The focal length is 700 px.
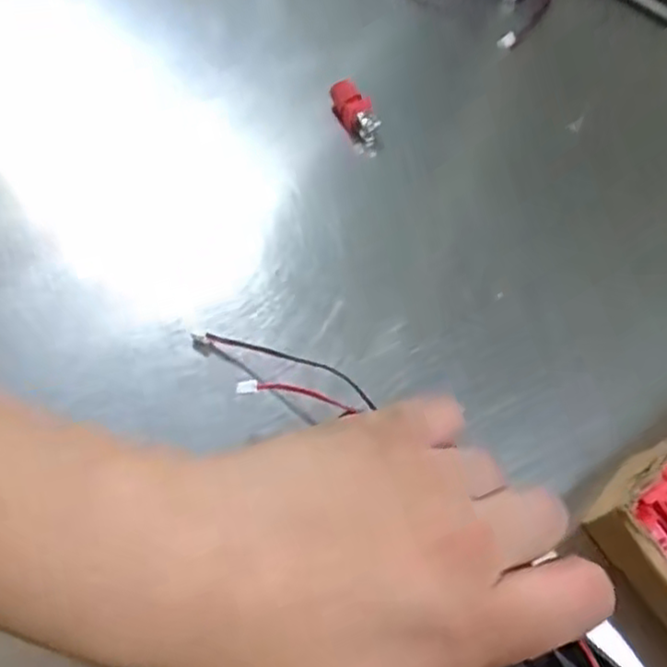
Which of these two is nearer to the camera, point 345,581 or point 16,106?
point 345,581

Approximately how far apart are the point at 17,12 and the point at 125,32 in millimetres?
76

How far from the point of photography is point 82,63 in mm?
589

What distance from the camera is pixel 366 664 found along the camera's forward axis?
0.627ft

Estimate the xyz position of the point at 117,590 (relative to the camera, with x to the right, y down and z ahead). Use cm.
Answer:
(-5.7, 6.8, 18.4)

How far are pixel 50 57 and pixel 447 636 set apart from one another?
56.1 cm

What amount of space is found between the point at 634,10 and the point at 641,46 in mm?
34

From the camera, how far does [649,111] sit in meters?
0.567

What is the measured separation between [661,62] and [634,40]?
0.134 feet

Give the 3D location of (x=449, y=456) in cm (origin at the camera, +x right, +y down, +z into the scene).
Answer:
(3.8, 4.1, 22.9)

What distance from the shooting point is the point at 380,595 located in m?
0.190

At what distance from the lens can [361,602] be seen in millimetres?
189

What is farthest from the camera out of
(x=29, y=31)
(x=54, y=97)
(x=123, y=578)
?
(x=54, y=97)

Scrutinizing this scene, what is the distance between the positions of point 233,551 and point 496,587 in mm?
80

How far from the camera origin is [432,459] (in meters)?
0.223

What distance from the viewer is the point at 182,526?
180 mm

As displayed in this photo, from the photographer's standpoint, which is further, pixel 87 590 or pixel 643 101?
pixel 643 101

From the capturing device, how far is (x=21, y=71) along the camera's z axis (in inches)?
23.04

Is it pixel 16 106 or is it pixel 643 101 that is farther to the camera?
pixel 16 106

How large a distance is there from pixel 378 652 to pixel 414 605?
0.053ft

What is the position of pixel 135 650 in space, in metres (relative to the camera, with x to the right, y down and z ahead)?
(-0.053, 0.086, 0.188)

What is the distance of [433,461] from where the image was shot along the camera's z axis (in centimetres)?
22.3

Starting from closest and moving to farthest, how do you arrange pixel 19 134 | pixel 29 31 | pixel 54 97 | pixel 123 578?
pixel 123 578 < pixel 29 31 < pixel 54 97 < pixel 19 134
